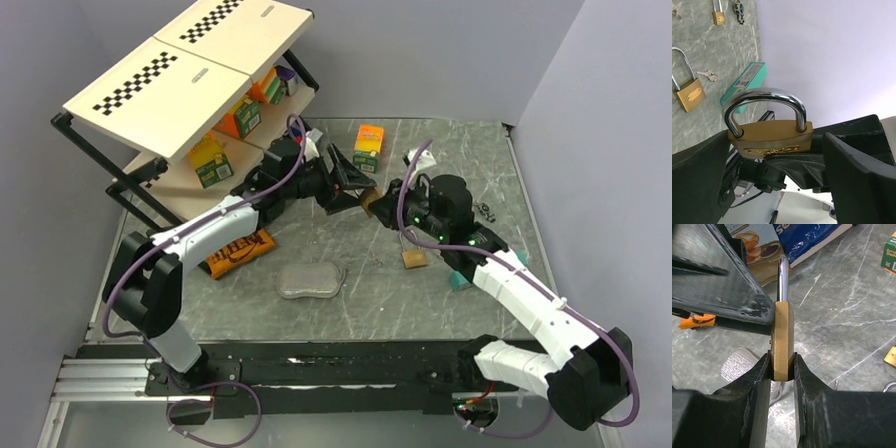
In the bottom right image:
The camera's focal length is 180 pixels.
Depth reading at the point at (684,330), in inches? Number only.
20.8
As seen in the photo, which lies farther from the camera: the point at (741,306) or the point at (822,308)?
point at (822,308)
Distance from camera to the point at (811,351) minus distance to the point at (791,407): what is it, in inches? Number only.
13.7
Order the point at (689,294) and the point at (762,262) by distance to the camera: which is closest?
point at (689,294)
